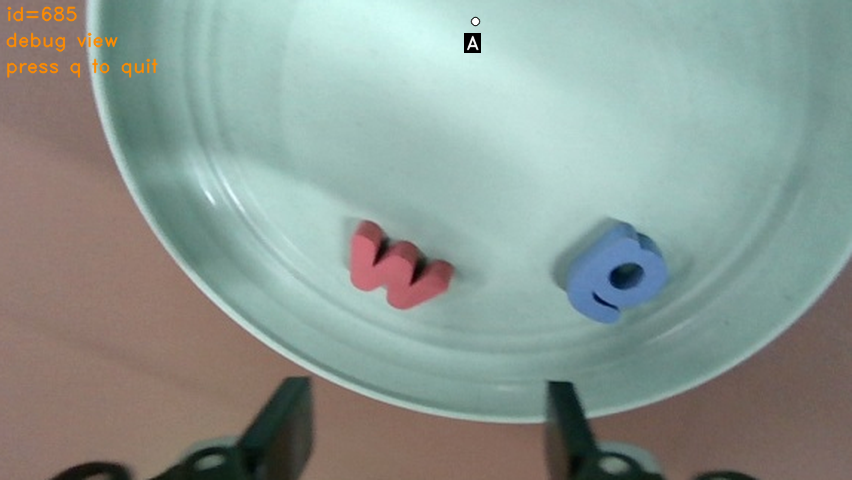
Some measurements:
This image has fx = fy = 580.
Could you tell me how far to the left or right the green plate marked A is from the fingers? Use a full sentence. For the fingers to line up with the green plate marked A, the hand should shift 13 millimeters right.
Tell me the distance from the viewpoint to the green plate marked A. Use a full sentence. The estimated depth of the green plate marked A from the camera is 150 millimeters.
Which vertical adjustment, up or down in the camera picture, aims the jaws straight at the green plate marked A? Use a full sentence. To line up on the green plate marked A, the camera view shows the gripper should go up.
